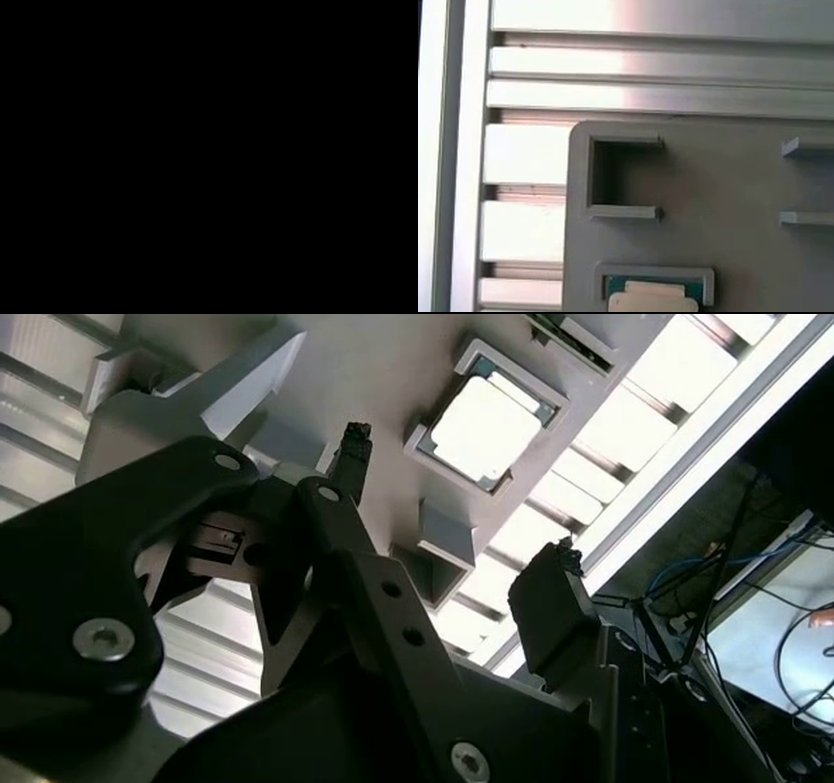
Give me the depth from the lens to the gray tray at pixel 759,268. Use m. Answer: Depth: 0.272m.
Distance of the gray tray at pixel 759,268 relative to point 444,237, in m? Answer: ~0.164m
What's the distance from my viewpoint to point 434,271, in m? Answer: Point 434,271 sits about 0.298m away.
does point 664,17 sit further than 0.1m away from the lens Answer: yep
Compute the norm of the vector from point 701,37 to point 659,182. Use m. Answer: The distance is about 0.079m.
